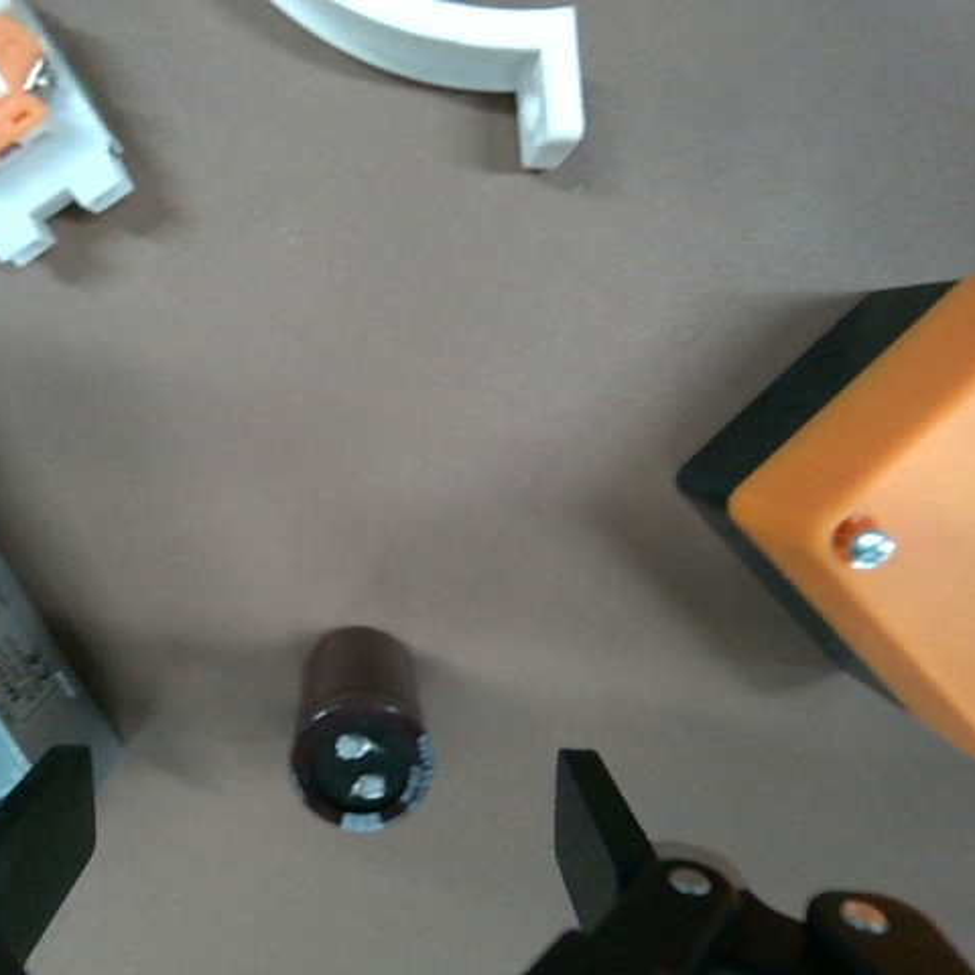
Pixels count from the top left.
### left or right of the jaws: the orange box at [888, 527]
right

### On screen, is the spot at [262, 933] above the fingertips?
no

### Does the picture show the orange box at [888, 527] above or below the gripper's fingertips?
above

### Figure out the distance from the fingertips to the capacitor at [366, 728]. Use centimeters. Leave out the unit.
1.7

